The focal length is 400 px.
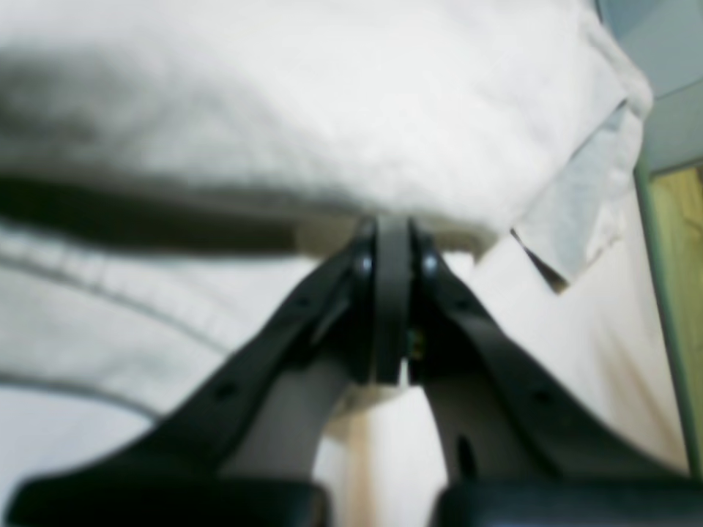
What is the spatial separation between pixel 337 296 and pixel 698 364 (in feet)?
2.008

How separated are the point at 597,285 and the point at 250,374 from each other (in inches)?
12.90

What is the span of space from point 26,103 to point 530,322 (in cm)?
22.8

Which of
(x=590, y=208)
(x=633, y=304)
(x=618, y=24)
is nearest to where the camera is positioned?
(x=590, y=208)

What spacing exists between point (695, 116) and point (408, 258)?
635mm

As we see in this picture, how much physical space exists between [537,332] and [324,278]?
179 millimetres

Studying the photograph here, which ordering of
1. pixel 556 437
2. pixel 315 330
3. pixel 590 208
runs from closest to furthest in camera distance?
pixel 556 437 < pixel 315 330 < pixel 590 208

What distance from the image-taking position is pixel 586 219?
250 mm

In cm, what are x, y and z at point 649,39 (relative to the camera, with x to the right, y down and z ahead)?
(42.4, -31.9, 53.1)

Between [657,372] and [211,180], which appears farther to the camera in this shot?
[657,372]

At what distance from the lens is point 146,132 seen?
0.094 m

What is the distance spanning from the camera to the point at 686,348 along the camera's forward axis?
1.464 feet

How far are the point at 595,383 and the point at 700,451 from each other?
27.8 centimetres

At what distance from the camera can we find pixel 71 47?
0.083 meters

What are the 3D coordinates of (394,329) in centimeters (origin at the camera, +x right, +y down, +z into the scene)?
(1.1, 1.6, 9.7)

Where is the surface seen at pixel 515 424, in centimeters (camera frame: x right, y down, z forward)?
(2.4, 2.4, 5.7)

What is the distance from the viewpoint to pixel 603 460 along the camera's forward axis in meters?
0.048

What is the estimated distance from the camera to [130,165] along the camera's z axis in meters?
0.094

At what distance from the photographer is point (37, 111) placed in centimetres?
8.3

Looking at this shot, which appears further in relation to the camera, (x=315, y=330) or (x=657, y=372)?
(x=657, y=372)

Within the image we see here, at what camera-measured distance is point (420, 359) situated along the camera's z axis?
100 mm

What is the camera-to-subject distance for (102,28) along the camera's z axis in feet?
0.286

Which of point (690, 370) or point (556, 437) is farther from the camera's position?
point (690, 370)
